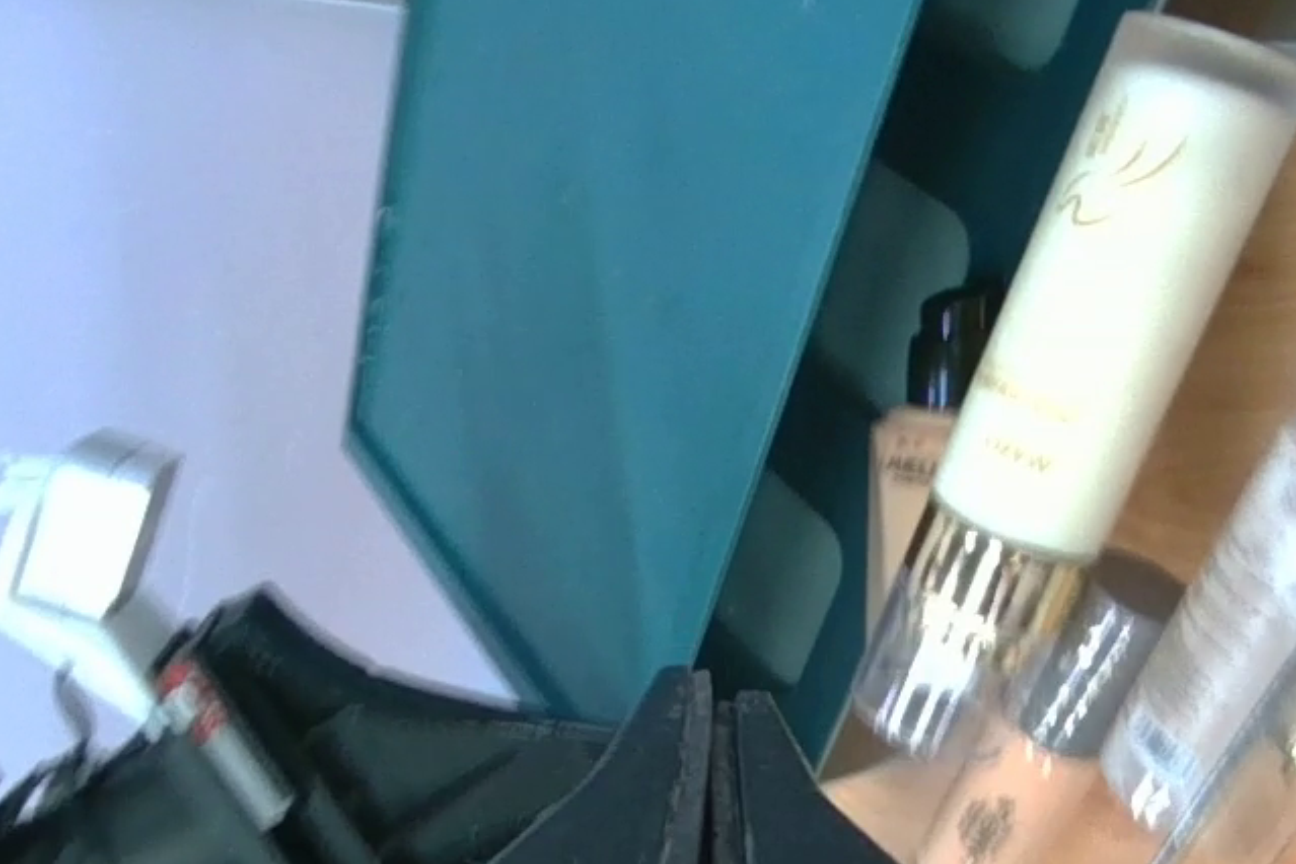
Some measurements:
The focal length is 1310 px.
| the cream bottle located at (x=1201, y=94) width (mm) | 43 |
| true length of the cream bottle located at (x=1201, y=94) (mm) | 193 |
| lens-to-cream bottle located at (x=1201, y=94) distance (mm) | 281 |
